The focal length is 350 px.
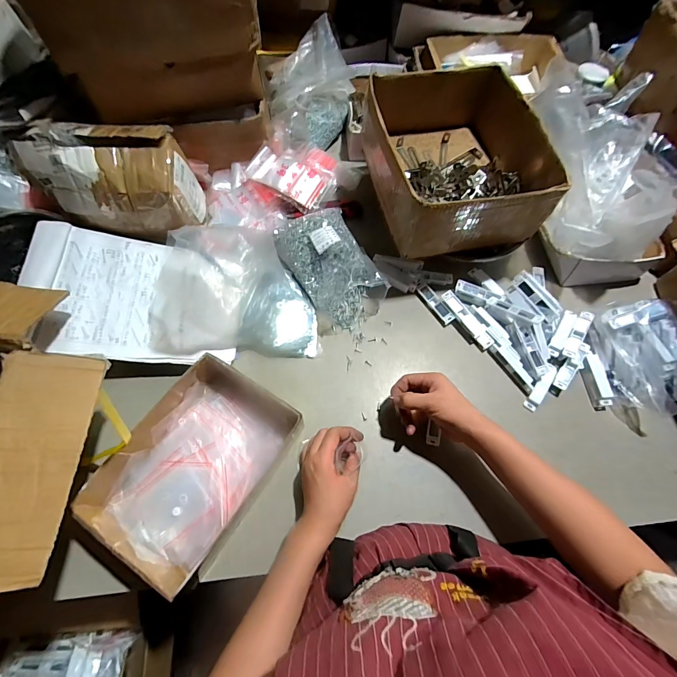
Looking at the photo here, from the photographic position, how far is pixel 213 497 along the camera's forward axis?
0.473m

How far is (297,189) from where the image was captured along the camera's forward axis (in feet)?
2.259

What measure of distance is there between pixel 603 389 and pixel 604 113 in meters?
0.479

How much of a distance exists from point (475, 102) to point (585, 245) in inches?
13.61

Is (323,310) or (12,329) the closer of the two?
(12,329)

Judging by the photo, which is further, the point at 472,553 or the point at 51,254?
the point at 51,254

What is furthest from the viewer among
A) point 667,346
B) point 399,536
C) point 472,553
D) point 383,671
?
point 667,346

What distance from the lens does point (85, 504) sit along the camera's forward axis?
0.436m

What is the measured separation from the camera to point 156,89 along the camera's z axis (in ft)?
1.950

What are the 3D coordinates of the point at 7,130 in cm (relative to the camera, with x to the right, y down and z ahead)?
(-55.4, -34.7, 59.1)

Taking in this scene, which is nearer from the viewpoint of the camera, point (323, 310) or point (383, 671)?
point (383, 671)

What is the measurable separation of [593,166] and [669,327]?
31.1cm

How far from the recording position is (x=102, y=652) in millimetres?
550

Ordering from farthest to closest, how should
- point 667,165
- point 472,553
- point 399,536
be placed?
1. point 667,165
2. point 399,536
3. point 472,553

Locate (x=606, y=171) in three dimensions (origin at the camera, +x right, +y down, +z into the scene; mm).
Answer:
(479, -298, 633)

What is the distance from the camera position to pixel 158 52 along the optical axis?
542 mm

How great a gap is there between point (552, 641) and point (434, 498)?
0.310m

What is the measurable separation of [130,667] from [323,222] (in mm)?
706

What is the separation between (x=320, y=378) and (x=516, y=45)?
2.835 feet

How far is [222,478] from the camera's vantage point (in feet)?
1.586

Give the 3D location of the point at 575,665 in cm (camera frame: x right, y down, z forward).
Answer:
(12.8, 17.7, 19.1)

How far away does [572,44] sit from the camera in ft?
2.634

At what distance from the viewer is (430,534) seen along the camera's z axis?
0.404 meters
